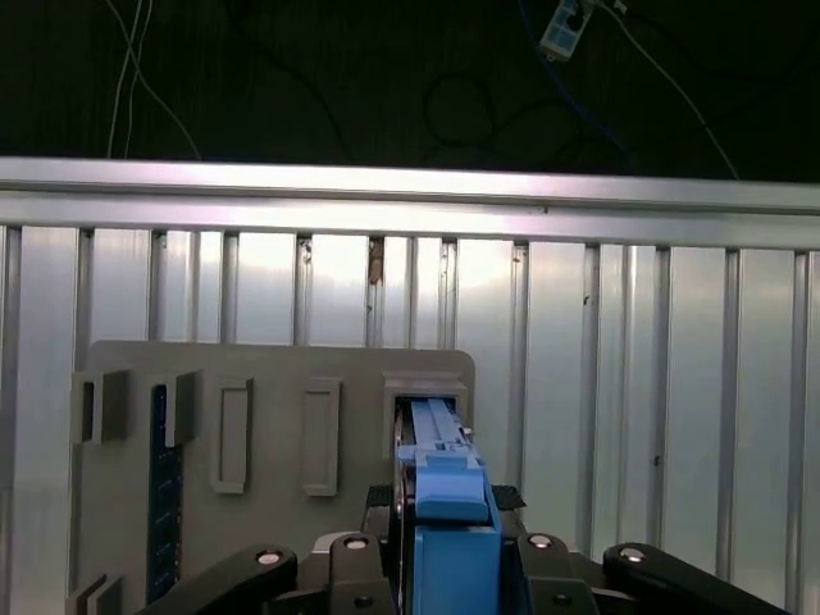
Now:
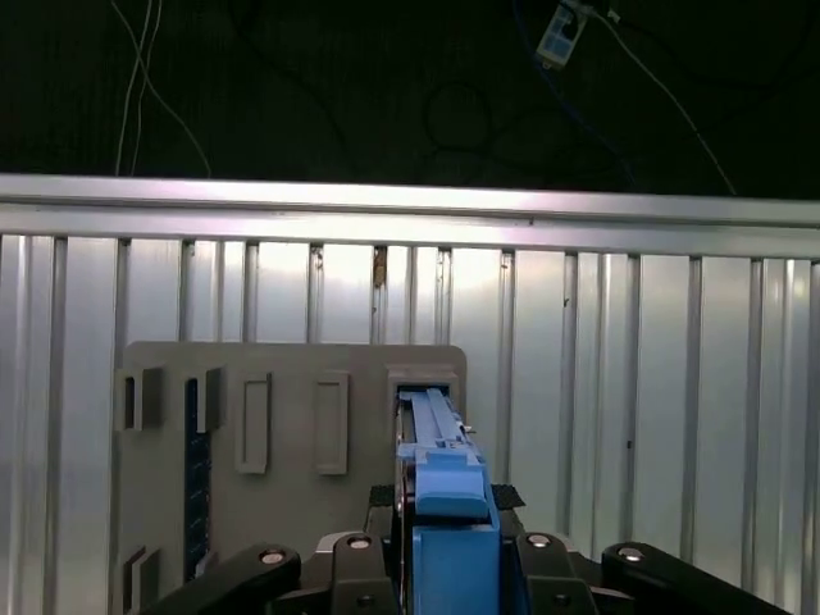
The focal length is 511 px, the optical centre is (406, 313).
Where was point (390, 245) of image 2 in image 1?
[387, 236]
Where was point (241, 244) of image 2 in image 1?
[219, 234]
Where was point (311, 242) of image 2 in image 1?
[299, 233]
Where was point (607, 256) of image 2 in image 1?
[633, 249]
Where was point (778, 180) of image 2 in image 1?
[790, 176]
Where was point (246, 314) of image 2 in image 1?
[225, 313]
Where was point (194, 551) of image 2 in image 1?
[159, 582]
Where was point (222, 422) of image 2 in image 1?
[196, 433]
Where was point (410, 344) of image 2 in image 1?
[410, 347]
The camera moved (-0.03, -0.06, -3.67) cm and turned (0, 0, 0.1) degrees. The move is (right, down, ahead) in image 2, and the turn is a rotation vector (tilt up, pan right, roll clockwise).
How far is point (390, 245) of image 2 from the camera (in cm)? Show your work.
Same point in image 1: (387, 236)
Lens distortion: small
With the camera's turn undone = (387, 236) rotated by (0, 0, -0.1) degrees = (387, 236)
Disparity in y = 236 − 245 = -9 px, too small to triangulate
Estimated depth ≈ 31.8 cm
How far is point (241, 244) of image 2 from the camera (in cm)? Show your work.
Same point in image 1: (219, 234)
Lens distortion: small
With the camera's turn undone = (219, 234) rotated by (0, 0, -0.1) degrees = (219, 234)
Disparity in x = 219 − 241 = -22 px
Pixels from centre = 219 − 406 = -187 px
Depth = (focal length × move right − pixels from centre × move ahead) / disparity = (511 × (-0.03) − (-187) × (-3.67)) / (-22) = (-15.33 − 686.29) / (-22) = -701.62 / (-22) = 31.9 cm
